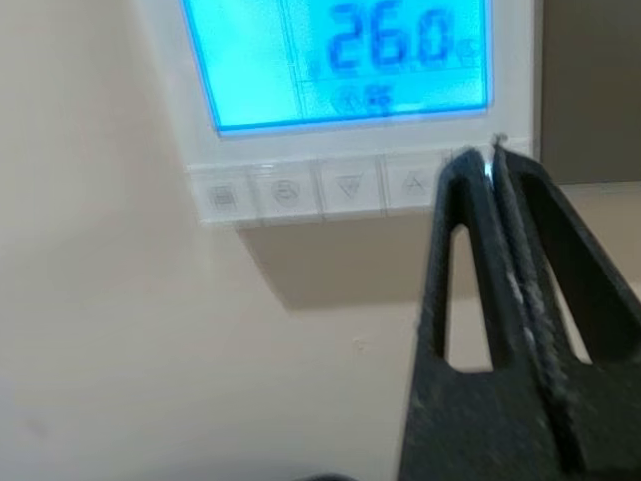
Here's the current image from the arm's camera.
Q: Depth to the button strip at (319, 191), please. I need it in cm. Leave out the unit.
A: 16.2
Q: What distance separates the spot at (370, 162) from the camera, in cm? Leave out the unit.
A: 15.7
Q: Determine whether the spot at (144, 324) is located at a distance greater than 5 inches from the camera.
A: yep
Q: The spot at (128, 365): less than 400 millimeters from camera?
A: yep
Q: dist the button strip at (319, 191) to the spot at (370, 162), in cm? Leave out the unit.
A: 1.5
